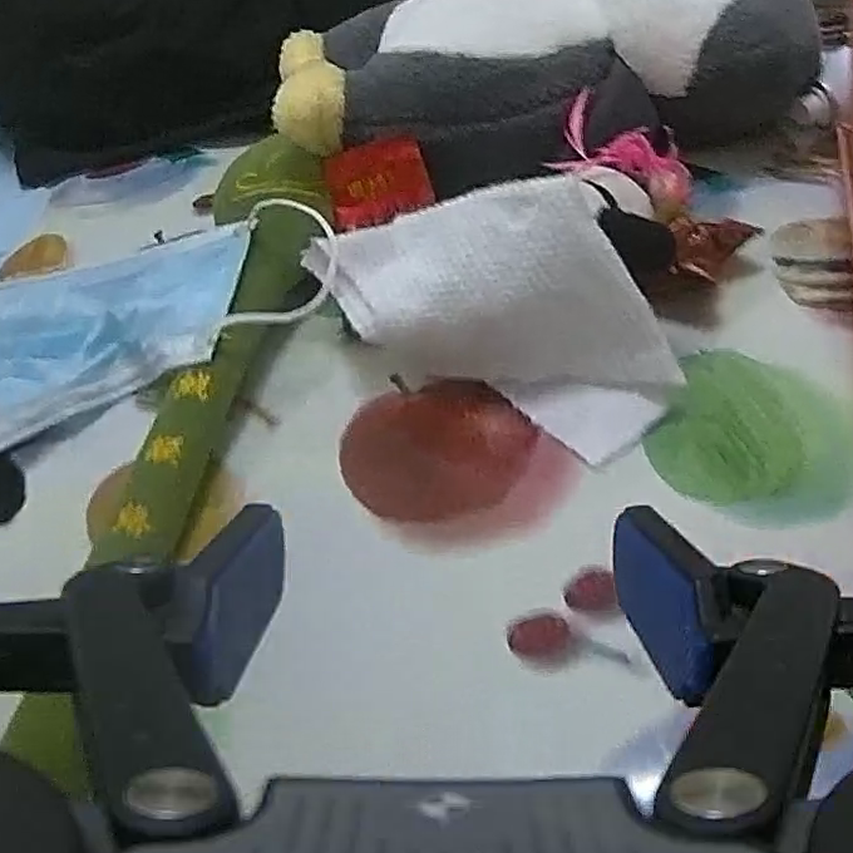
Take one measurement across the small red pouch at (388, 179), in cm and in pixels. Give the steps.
True size ~ 5.2 cm
Edges: (330, 195), (426, 169)
Size in the image = sqrt((426 - 330)**2 + (195 - 169)**2) = 99 px
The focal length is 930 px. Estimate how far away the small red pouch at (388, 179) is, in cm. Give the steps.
Distance = focal length * true size / size in the image = 930 * 5.2 / 99 = 48.8 cm
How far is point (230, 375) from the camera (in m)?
0.405
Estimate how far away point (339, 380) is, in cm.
43.0
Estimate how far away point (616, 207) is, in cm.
41.4
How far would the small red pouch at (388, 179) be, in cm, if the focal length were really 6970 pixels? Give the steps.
Distance = focal length * true size / size in the image = 6970 * 5.2 / 99 = 366.1 cm
